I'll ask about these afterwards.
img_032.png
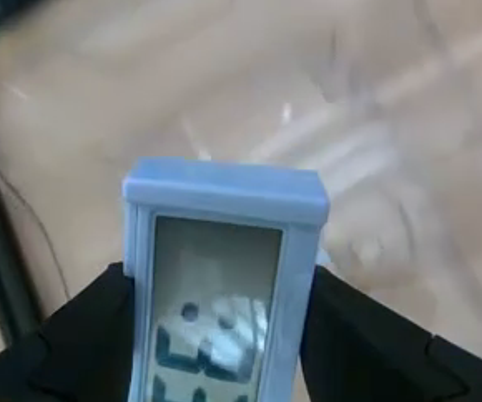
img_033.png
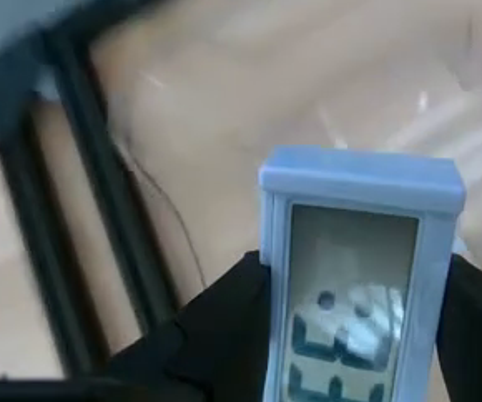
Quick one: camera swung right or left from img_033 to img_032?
Right.
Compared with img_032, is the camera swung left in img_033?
Yes.
